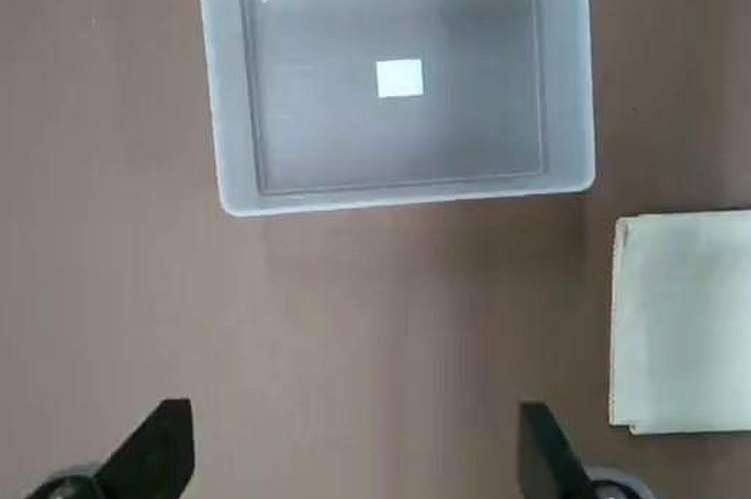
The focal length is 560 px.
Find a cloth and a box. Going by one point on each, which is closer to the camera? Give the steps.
Cloth: pixel (725, 316), depth ≈ 59.2 cm
Box: pixel (395, 197), depth ≈ 49.0 cm
Compare the depths: 49.0 < 59.2
Closer: box
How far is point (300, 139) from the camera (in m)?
0.572
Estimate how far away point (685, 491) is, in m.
0.618
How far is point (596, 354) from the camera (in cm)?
60.0
